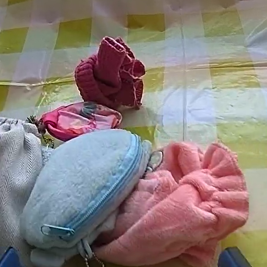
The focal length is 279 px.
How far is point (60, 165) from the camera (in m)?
0.184
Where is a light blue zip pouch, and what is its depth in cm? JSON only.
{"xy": [79, 190], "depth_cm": 16.4}
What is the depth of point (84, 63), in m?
0.273
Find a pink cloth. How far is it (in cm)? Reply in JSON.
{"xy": [183, 217], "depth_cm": 15.1}
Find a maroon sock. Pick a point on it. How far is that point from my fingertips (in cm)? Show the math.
Where the fingertips would meet: pixel (121, 249), depth ≈ 12.9 cm
Maroon sock: pixel (113, 74), depth ≈ 26.4 cm
Forward = object depth − fingertip depth = 26.4 − 12.9 = 13.5 cm
Right of the fingertips ≈ -0.7 cm
Down from the fingertips ≈ -13.3 cm
Straight-line distance = √(forward² + right² + down²) = √(13.5² + (-0.7)² + (-13.3)²) = 19.0 cm
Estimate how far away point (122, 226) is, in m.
0.169
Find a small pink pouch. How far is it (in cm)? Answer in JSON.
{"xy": [81, 118], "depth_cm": 25.2}
